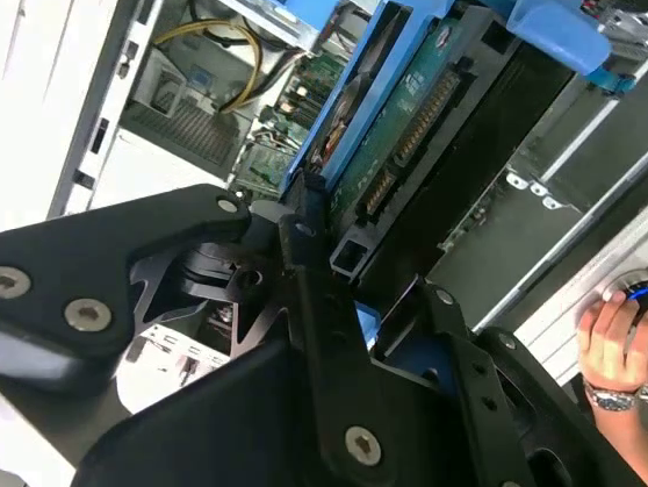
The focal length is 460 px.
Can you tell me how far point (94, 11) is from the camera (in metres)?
0.415

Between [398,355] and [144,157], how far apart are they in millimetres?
260

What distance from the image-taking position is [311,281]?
0.094 metres

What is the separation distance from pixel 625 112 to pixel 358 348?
39.5 cm

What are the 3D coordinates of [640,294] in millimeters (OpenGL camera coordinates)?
(371, -60, -539)

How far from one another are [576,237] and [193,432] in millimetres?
345

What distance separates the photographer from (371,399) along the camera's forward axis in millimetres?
72

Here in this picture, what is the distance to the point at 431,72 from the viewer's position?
0.116m

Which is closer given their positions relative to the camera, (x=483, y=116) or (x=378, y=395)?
(x=378, y=395)

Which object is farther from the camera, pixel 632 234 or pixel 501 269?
pixel 632 234

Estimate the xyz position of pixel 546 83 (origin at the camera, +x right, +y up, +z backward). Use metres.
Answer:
(0.050, 0.036, -0.104)

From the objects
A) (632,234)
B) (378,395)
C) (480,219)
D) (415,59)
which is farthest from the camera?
(632,234)

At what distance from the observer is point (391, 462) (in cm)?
6.3

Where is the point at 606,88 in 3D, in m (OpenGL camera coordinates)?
(0.158, 0.086, -0.257)

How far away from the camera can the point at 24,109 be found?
1.507ft

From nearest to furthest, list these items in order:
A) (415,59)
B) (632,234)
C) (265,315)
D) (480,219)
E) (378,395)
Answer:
(378,395) → (265,315) → (415,59) → (480,219) → (632,234)

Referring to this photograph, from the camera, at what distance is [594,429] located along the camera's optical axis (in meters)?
0.097

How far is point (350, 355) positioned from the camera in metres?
0.079

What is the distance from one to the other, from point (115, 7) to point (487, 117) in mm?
239

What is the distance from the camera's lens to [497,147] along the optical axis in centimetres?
11.2

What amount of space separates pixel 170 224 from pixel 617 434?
800 mm

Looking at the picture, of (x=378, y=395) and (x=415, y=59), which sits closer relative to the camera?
(x=378, y=395)
